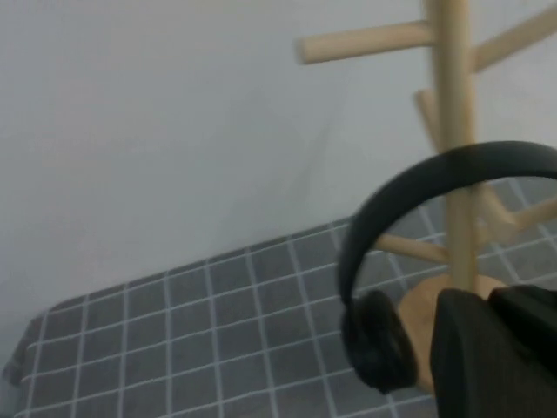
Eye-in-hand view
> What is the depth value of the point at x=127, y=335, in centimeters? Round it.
59 centimeters
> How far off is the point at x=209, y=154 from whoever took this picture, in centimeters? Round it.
52 centimeters
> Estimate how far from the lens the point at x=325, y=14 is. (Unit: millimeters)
425 millimeters
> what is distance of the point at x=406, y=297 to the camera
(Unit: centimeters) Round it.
50 centimeters
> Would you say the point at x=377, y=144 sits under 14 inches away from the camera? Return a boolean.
False
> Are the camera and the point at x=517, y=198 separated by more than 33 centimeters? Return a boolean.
True
